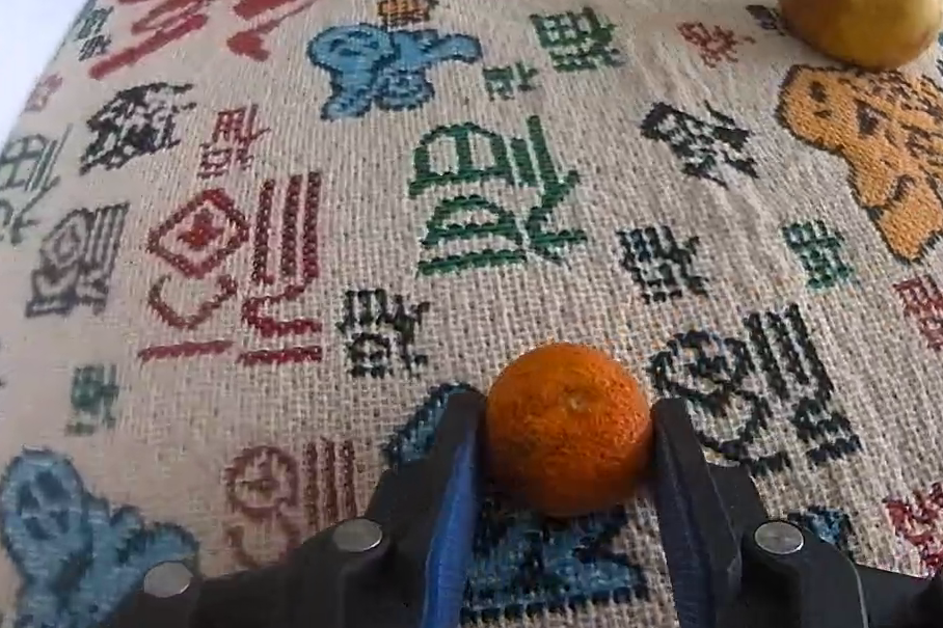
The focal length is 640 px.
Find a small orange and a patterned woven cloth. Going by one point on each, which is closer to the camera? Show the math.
Small orange: at (566, 418), depth ≈ 10.4 cm
Patterned woven cloth: at (352, 142), depth ≈ 17.9 cm
Comparison: 10.4 < 17.9
Answer: small orange
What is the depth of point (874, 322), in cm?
14.7
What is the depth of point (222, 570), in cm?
10.3
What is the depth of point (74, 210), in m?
0.158
